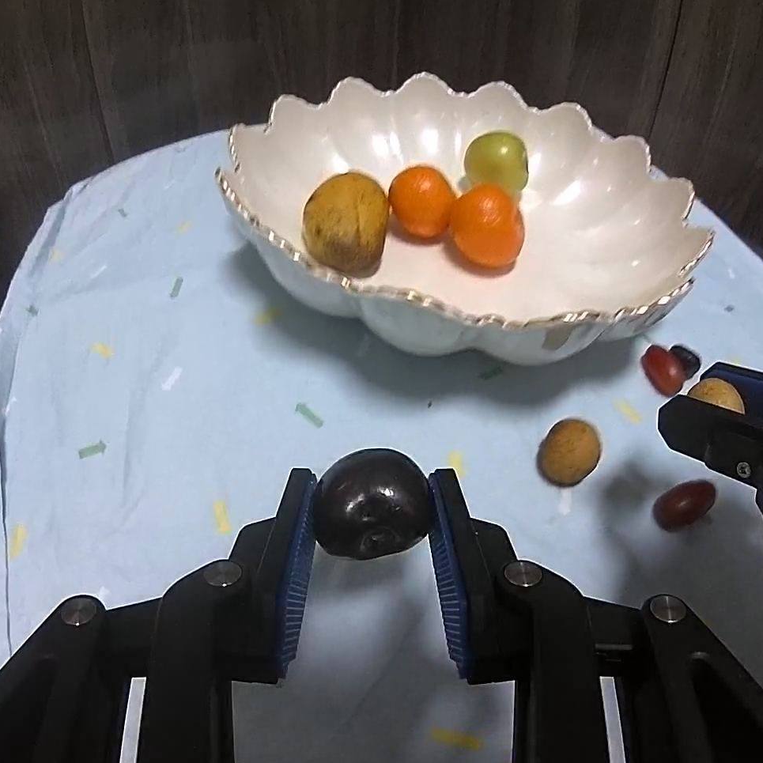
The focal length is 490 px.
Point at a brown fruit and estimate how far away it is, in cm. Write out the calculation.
Pixel: (346, 220)
Edges: (303, 214), (386, 231)
Apparent size = √((386 − 303)² + (231 − 214)²) = 85 px
Actual size ≈ 4.8 cm
Depth = focal length × actual size / apparent size = 490 × 4.8 / 85 = 27.7 cm
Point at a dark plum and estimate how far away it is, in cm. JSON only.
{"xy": [374, 511], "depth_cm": 10.2}
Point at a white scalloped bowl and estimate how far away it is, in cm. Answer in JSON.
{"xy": [607, 218], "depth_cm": 29.8}
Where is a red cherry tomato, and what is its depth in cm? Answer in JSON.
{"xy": [684, 503], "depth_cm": 16.6}
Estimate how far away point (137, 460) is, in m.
0.190
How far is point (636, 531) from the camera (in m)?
0.173
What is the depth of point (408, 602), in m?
0.158
